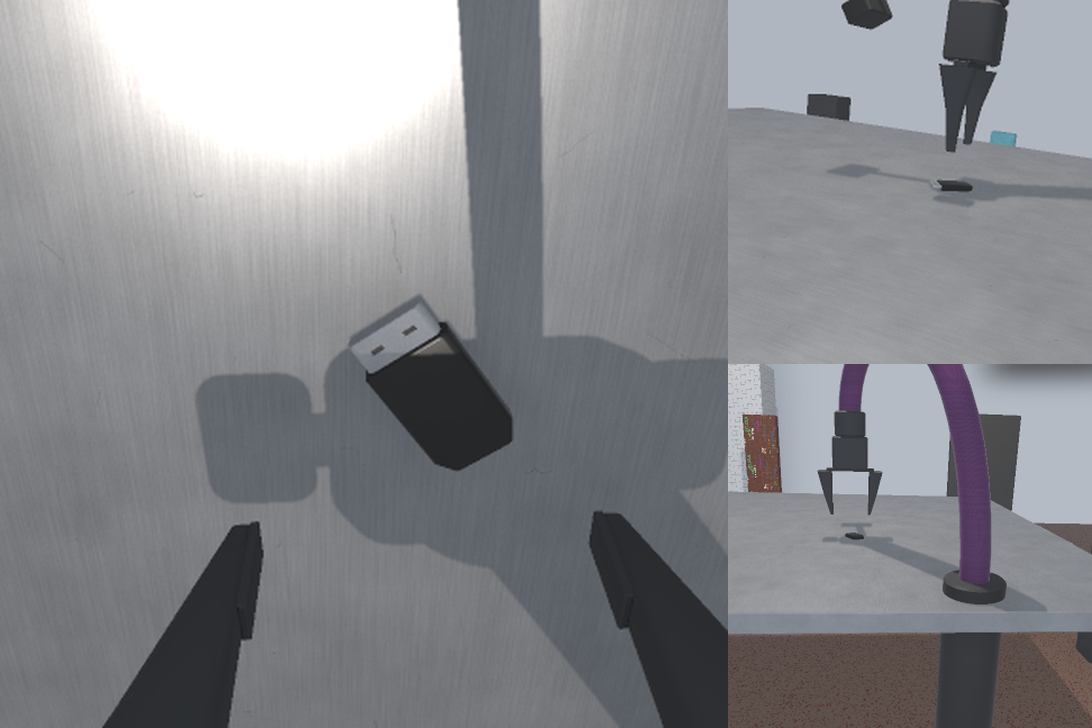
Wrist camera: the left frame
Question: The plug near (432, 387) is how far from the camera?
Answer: 0.207 meters

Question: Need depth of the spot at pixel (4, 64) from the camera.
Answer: 0.174 meters

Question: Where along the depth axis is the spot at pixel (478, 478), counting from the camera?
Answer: 0.232 meters

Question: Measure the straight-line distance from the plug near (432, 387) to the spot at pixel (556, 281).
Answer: 0.041 meters

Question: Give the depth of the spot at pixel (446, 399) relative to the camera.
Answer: 0.209 meters

